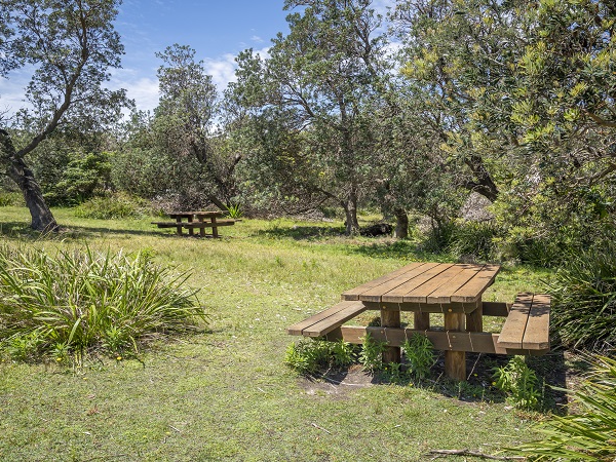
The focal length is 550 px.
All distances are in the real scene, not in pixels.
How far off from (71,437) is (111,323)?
1.88m

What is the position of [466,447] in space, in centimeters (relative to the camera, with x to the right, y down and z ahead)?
(102, 139, 349)

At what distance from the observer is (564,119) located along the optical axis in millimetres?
4726

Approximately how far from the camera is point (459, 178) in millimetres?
11037

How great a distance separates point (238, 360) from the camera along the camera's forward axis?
16.8ft

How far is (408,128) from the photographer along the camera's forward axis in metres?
11.8

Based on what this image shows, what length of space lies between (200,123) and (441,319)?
57.2ft

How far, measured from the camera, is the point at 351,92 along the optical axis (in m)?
13.7

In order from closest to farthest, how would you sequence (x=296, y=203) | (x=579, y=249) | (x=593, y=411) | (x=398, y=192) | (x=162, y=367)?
(x=593, y=411)
(x=162, y=367)
(x=579, y=249)
(x=398, y=192)
(x=296, y=203)

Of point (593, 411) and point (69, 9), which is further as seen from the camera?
point (69, 9)

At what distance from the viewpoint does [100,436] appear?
3.58m

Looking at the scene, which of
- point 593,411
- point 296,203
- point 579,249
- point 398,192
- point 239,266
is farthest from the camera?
point 296,203

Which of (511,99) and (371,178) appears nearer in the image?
(511,99)

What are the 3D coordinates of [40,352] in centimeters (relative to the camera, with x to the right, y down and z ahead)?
(-244, 111, 507)

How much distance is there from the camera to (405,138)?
497 inches

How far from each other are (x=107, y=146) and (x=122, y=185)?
5763 millimetres

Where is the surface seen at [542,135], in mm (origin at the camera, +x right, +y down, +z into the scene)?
(1892, -774, 4372)

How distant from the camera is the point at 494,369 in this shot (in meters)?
4.56

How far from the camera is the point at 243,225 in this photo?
66.4 ft

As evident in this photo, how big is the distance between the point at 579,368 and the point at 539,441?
2.21 metres

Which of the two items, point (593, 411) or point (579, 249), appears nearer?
point (593, 411)

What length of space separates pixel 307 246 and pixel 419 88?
5028 mm

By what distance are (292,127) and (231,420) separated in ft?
41.6
